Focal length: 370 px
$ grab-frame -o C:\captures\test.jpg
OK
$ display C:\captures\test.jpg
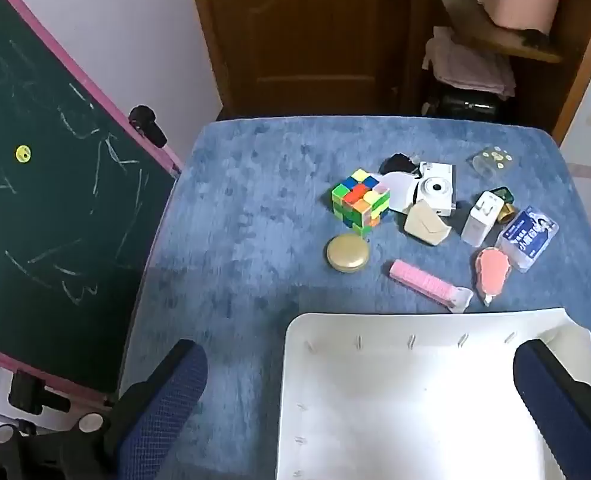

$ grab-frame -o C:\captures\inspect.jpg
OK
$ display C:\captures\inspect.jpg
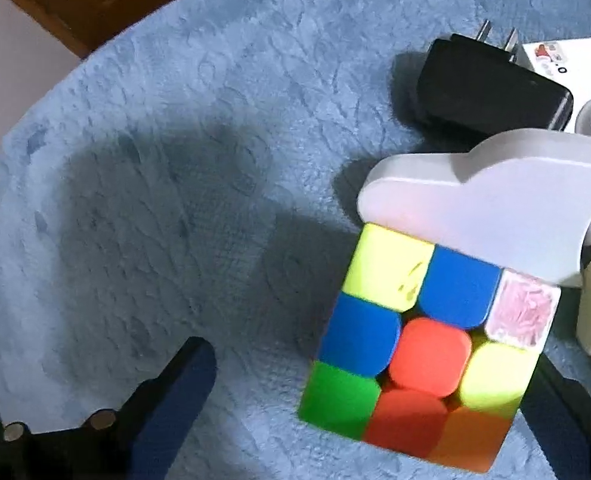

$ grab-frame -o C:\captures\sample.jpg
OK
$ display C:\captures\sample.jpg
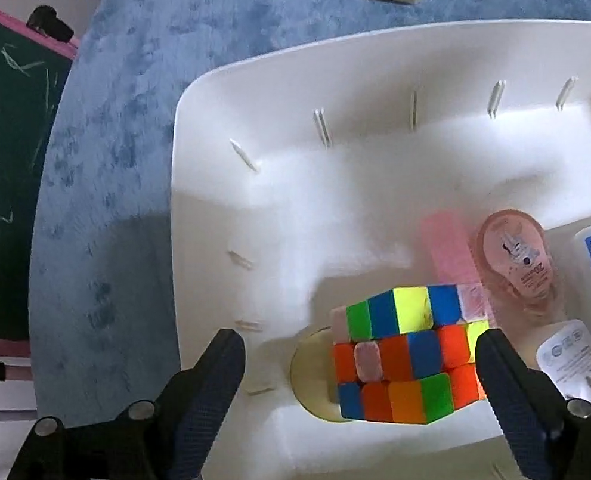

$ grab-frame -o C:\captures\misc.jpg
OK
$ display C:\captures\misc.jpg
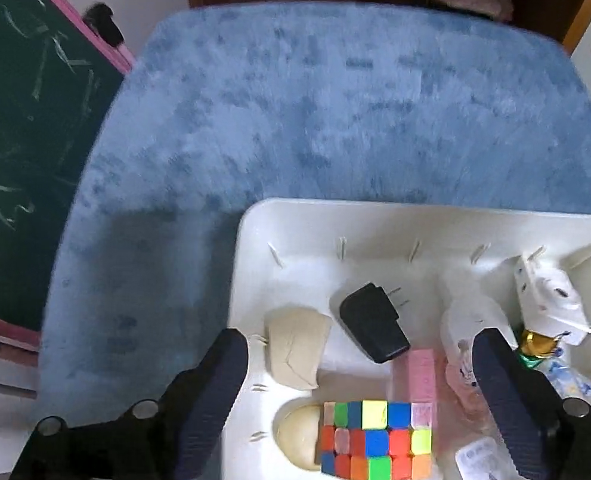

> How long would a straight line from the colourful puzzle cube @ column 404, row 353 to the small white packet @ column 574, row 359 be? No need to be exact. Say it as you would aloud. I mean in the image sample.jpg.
eight centimetres
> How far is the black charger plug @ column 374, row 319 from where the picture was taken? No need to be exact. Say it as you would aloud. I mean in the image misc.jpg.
twenty-six centimetres
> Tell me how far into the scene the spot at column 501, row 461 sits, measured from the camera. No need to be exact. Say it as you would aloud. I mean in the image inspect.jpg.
eleven centimetres
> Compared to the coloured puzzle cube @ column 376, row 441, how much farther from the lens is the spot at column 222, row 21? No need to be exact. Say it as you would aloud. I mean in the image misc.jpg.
twenty-seven centimetres
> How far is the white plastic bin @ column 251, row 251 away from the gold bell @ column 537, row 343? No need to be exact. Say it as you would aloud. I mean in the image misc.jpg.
twenty-two centimetres
